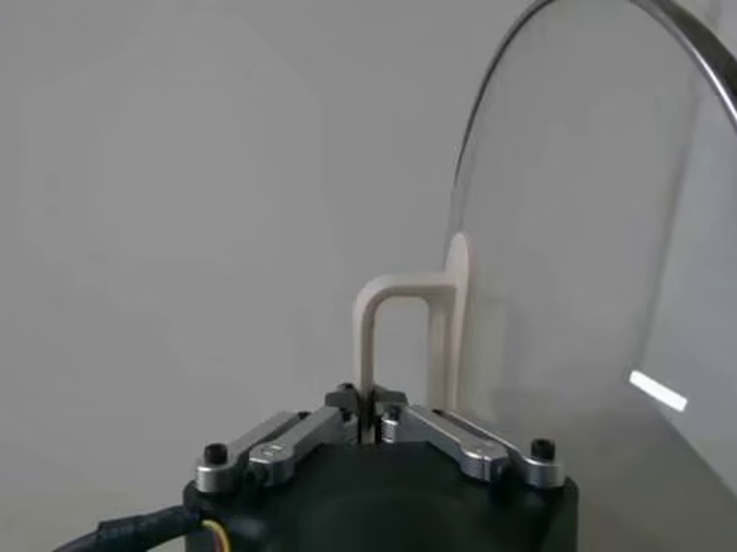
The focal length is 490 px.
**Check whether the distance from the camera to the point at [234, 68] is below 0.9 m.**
yes

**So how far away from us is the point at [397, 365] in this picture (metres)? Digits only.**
0.64

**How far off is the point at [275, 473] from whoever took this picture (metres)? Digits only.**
0.15

